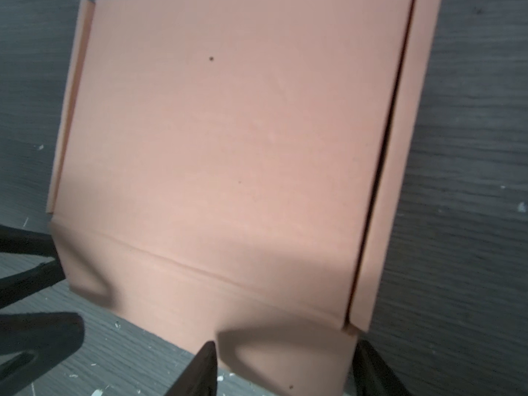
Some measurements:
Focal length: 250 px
According to the wrist camera, the paper box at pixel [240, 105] sits relative to the claw's center line at 3.1 inches up.
Compared with the fingertips, the paper box sits off to the side by 0.6 inches left.
Ignoring sideways offset, the paper box is ahead of the fingertips along the approach axis by 1.3 inches.
